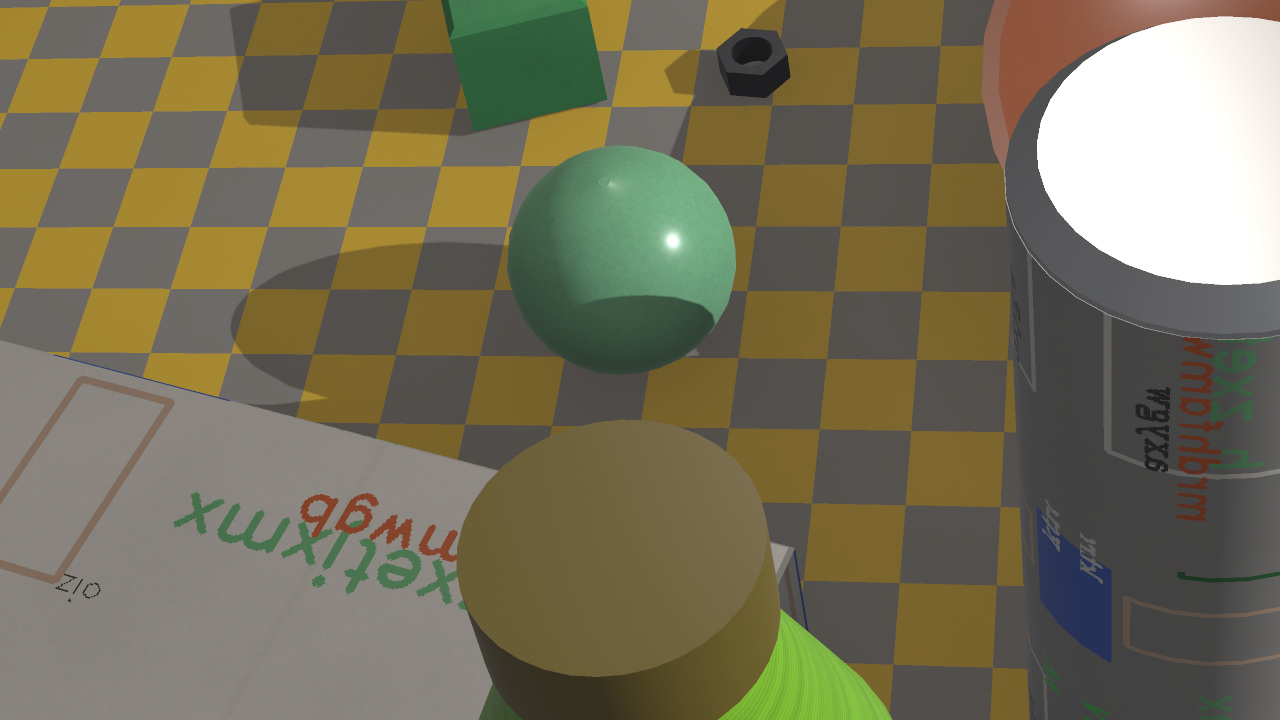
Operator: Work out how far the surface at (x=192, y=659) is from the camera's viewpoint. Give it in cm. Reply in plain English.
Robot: The distance between the lens and the surface at (x=192, y=659) is 41.3cm.
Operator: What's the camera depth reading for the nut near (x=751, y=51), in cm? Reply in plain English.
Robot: The z-distance from the camera to the nut near (x=751, y=51) is 52.1cm.
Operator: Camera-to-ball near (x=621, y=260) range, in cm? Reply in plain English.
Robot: The range from the camera to the ball near (x=621, y=260) is 44.4cm.
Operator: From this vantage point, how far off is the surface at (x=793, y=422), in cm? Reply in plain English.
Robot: The distance between the lens and the surface at (x=793, y=422) is 46.2cm.
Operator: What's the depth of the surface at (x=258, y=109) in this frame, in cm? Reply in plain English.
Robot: From the viewpoint of this photo, the surface at (x=258, y=109) is 53.5cm away.
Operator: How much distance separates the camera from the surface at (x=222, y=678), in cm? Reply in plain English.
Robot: The surface at (x=222, y=678) sits 41.0cm from the camera.
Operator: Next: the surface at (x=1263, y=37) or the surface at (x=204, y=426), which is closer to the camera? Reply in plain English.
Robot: Looking at the surface at (x=1263, y=37) and the surface at (x=204, y=426), what sits nearer the lens is the surface at (x=1263, y=37).
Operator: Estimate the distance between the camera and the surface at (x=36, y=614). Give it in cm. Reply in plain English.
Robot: In this image, the depth of the surface at (x=36, y=614) is roughly 42.4cm.
